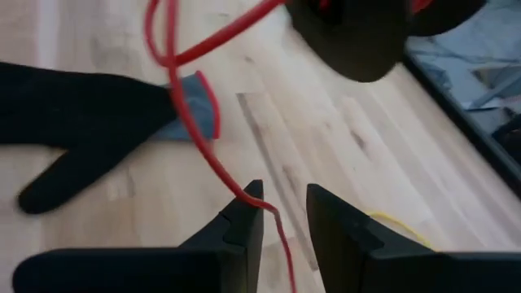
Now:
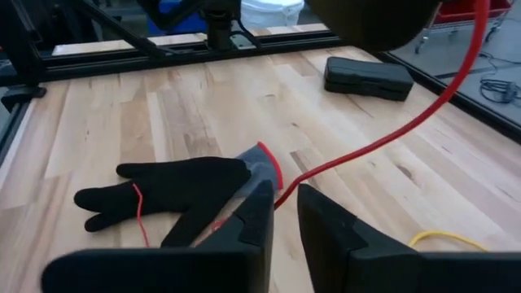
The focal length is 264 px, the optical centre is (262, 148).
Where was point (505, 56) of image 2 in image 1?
[448, 46]
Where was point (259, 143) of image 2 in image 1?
[198, 73]
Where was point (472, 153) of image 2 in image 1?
[423, 133]
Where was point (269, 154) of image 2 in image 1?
[208, 89]
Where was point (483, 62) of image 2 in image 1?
[429, 46]
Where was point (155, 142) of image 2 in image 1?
[40, 38]
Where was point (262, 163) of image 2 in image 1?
[197, 99]
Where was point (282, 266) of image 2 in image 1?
hidden
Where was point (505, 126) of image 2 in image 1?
[455, 111]
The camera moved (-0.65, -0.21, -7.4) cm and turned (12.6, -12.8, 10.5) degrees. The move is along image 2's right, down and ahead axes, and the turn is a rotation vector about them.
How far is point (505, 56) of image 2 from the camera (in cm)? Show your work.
In image 1: (448, 46)
Lens distortion: small
Corrected for the turn = (448, 46) rotated by (-12.6, 12.8, -10.5) degrees = (512, 55)
Disparity in x = 512 - 505 = 7 px, too small to triangulate
Depth by eye ≈ 276.8 cm
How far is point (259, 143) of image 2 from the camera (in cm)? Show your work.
In image 1: (198, 73)
Lens distortion: small
Corrected for the turn = (198, 73) rotated by (-12.6, 12.8, -10.5) degrees = (253, 141)
Disparity in x = 253 - 259 = -6 px, too small to triangulate
Depth by eye ≈ 35.1 cm
